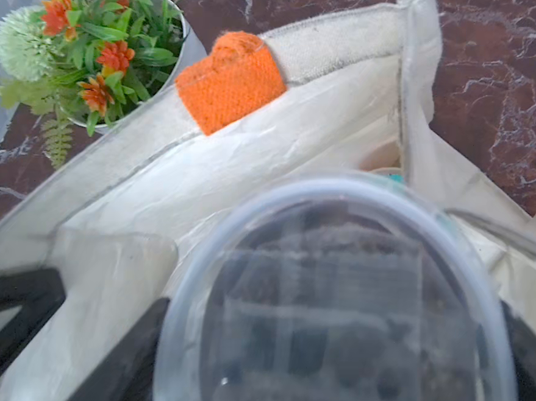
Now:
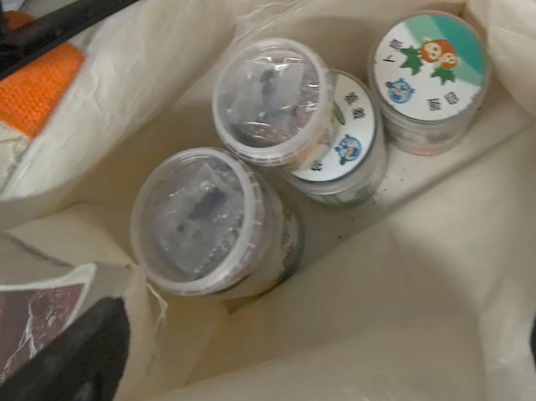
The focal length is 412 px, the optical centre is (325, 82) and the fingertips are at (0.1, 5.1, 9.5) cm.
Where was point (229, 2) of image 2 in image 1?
[164, 233]
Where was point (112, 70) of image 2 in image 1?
out of view
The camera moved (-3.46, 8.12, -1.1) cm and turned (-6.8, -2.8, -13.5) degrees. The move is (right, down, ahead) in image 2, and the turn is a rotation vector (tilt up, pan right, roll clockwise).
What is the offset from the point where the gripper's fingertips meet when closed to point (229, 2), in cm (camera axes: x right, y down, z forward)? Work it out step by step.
Same point in image 1: (164, 233)
Lens distortion: small, but non-square pixels can throw off triangulation
Depth: about 25.3 cm
Right of the camera: about -5.9 cm
Down from the camera: about -4.6 cm
Offset = (right, down, depth) - fingertips = (-5.9, -4.6, 25.3) - (0.1, 5.1, 9.5) = (-6.0, -9.7, 15.8) cm
Between the fingers? no
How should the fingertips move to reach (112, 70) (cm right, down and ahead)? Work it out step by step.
Same point in image 1: out of view, so can't triangulate
Depth: about 19.7 cm
Right of the camera = (x - centre x) * depth / focal length = (112 - 325) * 19.7 / 412 = -10.2 cm
Down from the camera = (y - centre y) * depth / focal length = (70 - 82) * 19.7 / 412 = -0.6 cm
Offset = (right, down, depth) - fingertips = (-10.2, -0.6, 19.7) - (0.1, 5.1, 9.5) = (-10.3, -5.7, 10.2) cm
Between the fingers? no
